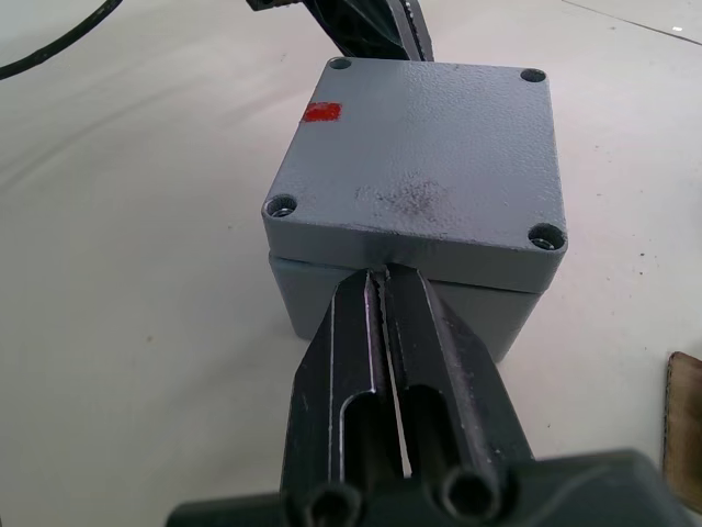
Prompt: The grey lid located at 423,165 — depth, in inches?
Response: 4.2 in

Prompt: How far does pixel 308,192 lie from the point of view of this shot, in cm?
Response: 10.0 cm

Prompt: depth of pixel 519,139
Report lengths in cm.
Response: 11.3 cm

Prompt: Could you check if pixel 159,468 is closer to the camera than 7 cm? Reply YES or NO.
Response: NO

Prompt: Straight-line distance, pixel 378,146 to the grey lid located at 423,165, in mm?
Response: 13 mm

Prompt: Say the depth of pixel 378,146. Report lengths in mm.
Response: 112 mm

